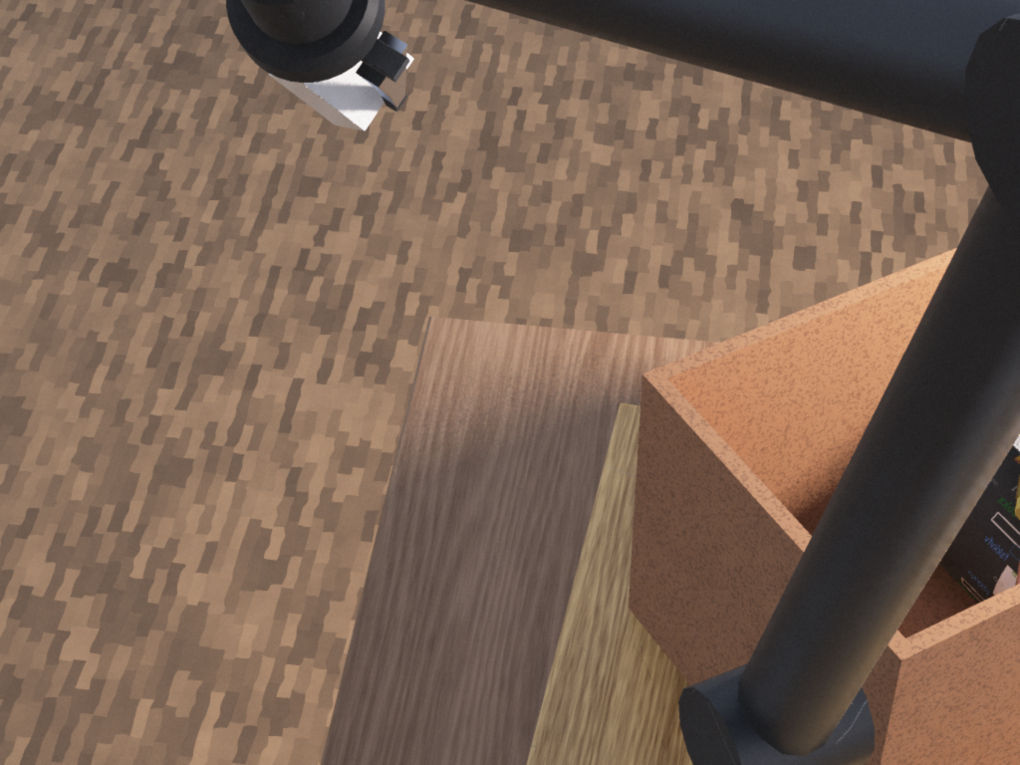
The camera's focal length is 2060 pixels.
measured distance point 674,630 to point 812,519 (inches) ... 4.6
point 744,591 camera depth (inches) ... 38.0
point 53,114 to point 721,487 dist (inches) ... 69.6
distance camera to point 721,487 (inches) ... 37.3
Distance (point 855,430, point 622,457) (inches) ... 5.9
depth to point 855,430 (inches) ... 42.9
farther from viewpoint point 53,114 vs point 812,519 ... point 53,114
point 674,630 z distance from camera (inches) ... 41.4
